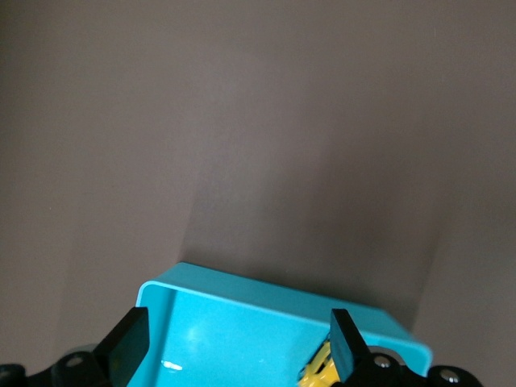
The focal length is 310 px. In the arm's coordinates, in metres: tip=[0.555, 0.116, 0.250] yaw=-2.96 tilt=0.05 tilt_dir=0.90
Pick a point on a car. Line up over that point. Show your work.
Car: at (322, 369)
Spot straight below the gripper: (260, 220)
Error right in the image ≈ 0.077 m
Error up in the image ≈ -0.189 m
Image right, in the arm's axes = (cos(yaw), sin(yaw)) = (cos(-2.96), sin(-2.96)) = (-0.984, -0.181)
Image up, in the arm's axes = (-sin(yaw), cos(yaw)) = (0.181, -0.984)
Move = error right × image right + error up × image up = 0.077 × (-0.984, -0.181) + (-0.189) × (0.181, -0.984) = (-0.110, 0.172) m
New position = tip + move = (0.555, 0.116) + (-0.110, 0.172) = (0.445, 0.288) m
Distance to move = √((-0.110)² + 0.172²) = 0.204 m
Already lined up (within 0.02 m)? 0.204 ≥ 0.02, so no
